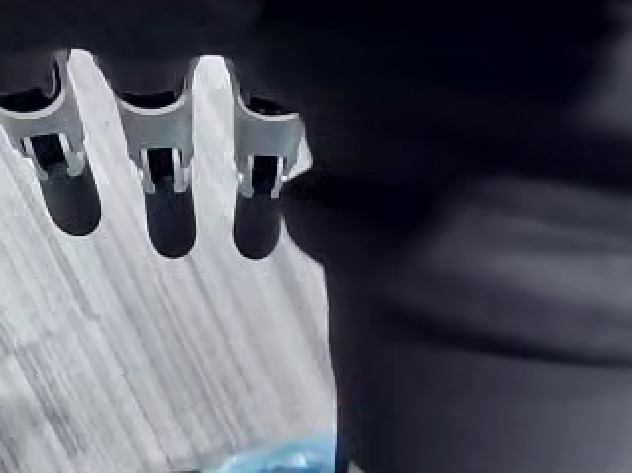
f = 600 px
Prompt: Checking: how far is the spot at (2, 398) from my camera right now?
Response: Approx. 54.5cm.

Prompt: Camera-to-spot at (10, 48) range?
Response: Approx. 8.1cm.

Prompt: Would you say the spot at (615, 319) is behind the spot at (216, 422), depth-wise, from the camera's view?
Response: No.

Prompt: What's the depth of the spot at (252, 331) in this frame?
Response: Approx. 72.9cm.

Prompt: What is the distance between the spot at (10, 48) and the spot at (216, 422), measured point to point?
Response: Approx. 64.2cm.

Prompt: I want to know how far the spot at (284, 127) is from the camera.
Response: Approx. 13.4cm.

